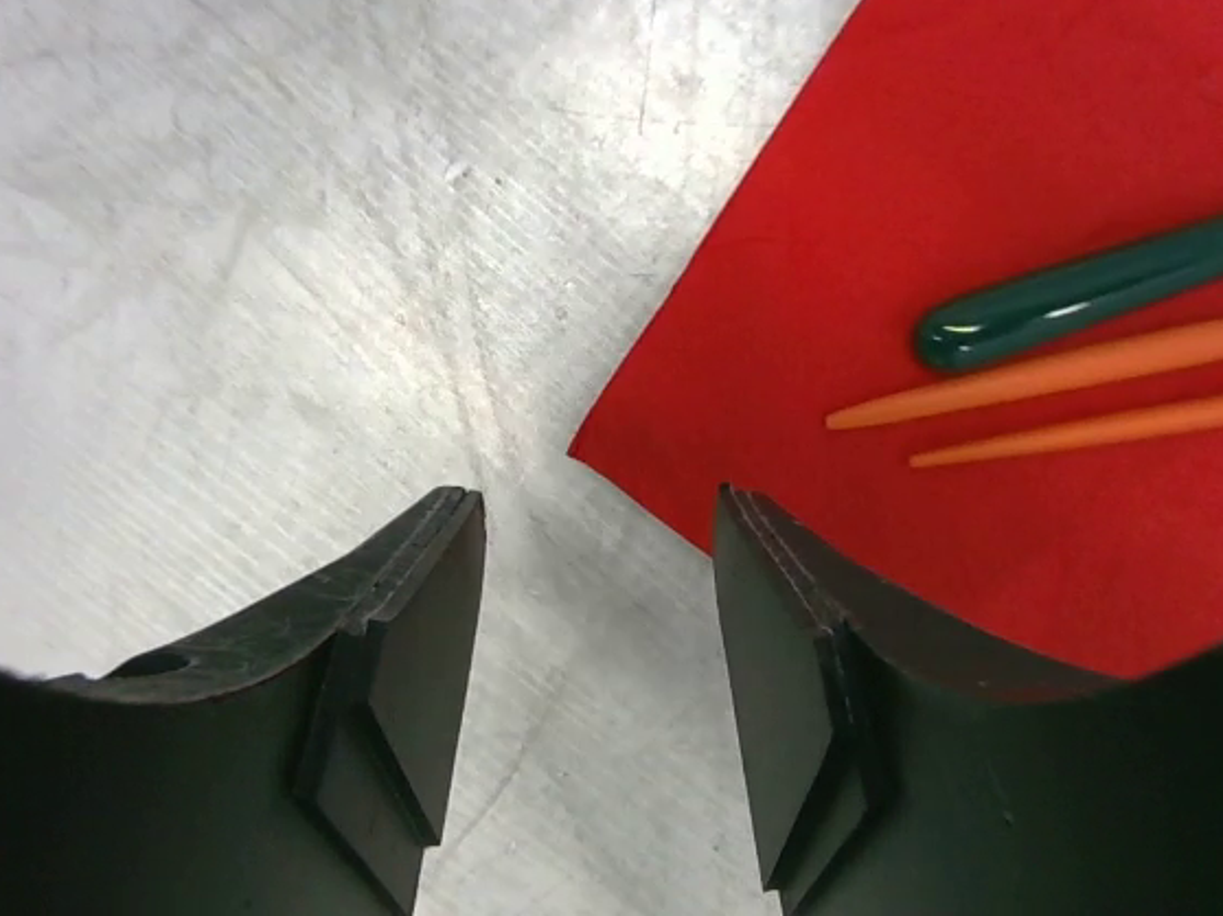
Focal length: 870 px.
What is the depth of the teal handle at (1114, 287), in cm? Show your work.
Real size ~ 1.2 cm
Edge pixels: (1103, 254), (1122, 312)
Size in pixels = sqrt((1122 - 1103)**2 + (312 - 254)**2) = 61 px
Depth = focal length * real size / size in pixels = 870 * 1.2 / 61 = 17.1 cm
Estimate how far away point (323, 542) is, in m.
0.203
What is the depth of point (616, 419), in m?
0.191
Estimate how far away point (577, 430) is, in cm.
19.3
